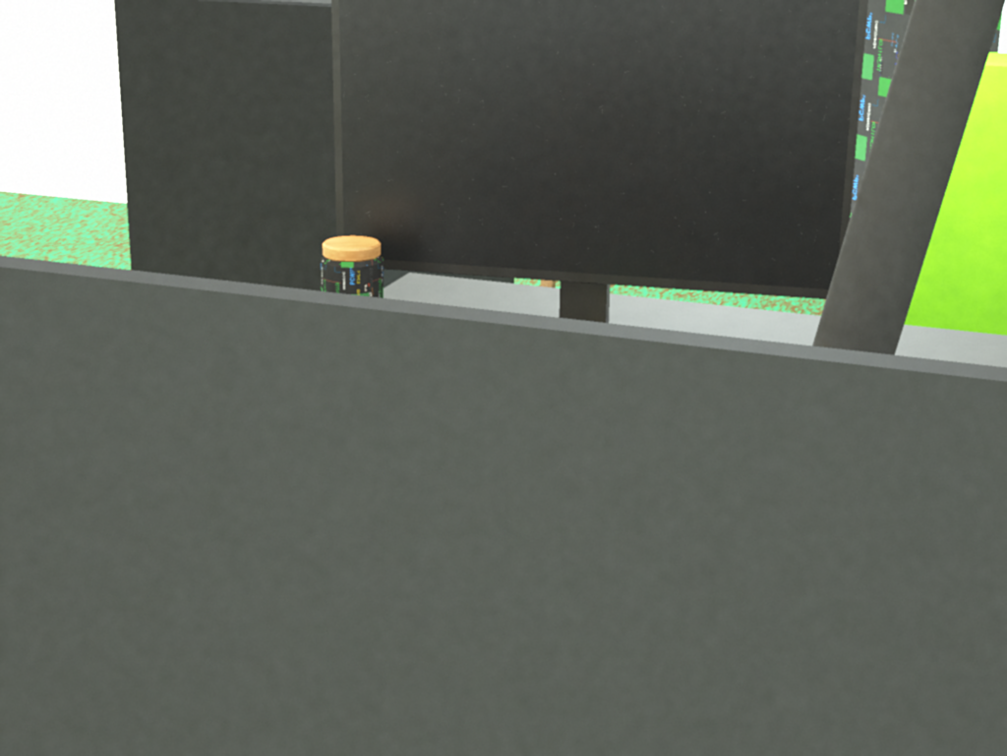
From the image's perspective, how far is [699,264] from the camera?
70.05 inches

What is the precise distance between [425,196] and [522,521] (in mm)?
1089

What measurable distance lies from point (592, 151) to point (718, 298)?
146.17 inches

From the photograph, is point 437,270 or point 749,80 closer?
point 749,80

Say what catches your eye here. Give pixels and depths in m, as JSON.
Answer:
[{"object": "monitor", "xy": [601, 141], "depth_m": 1.760}]

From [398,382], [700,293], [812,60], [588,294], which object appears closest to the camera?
[398,382]

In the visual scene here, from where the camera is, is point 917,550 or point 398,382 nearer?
point 917,550

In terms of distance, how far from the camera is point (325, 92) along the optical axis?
2314 mm

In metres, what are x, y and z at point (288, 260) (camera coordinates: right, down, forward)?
(-0.327, -0.179, 2.419)

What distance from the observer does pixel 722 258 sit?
1.77 m

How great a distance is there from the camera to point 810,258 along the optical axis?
175.1 cm

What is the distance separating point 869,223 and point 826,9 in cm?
51.2

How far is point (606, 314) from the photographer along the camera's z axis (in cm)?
183.2

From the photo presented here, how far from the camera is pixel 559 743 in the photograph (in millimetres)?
807

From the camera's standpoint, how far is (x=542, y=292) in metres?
2.11

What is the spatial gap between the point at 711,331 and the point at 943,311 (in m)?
0.60

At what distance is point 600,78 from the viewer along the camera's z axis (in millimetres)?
1738

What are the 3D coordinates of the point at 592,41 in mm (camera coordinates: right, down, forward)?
(97, -366, 1728)
